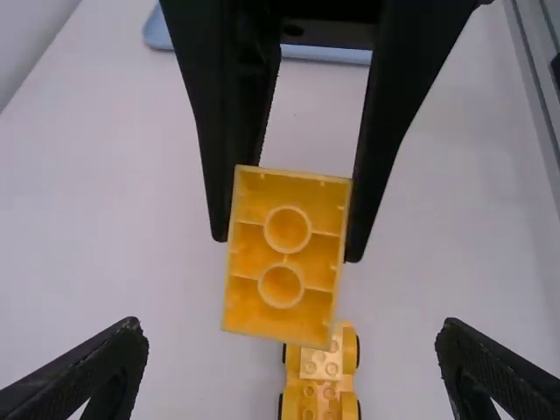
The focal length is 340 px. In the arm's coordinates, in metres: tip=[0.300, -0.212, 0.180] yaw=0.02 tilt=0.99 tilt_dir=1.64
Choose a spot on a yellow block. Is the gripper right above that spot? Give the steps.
Yellow block: pixel (287, 253)
Going straight down, the gripper lands at: (289, 337)
Error right in the image ≈ 0.000 m
Error up in the image ≈ 0.019 m
Image right, in the arm's axes = (cos(yaw), sin(yaw)) = (cos(0.02), sin(0.02)) = (1.000, 0.020)
Image up, in the arm's axes = (-sin(yaw), cos(yaw)) = (-0.020, 1.000)
Move = error right × image right + error up × image up = 0.000 × (1.000, 0.020) + 0.019 × (-0.020, 1.000) = (0.000, 0.019) m
Goal = tip + move = (0.300, -0.212) + (0.000, 0.019) = (0.300, -0.193) m
Distance to move = √(0.000² + 0.019²) = 0.019 m
Lined up (within 0.02 m)? 0.019 < 0.02, so yes
